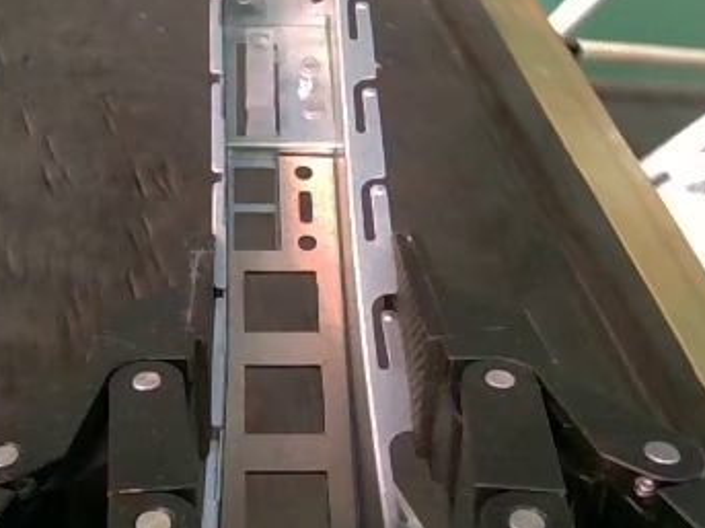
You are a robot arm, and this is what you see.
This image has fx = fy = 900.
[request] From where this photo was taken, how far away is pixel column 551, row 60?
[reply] 42.4 cm
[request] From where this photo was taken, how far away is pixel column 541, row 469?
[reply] 10.5 cm
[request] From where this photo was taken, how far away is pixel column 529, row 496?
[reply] 10.1 cm
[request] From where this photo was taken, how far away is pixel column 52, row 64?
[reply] 26.1 cm
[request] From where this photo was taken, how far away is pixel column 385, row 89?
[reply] 35.0 cm
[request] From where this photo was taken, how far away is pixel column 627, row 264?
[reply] 36.2 cm
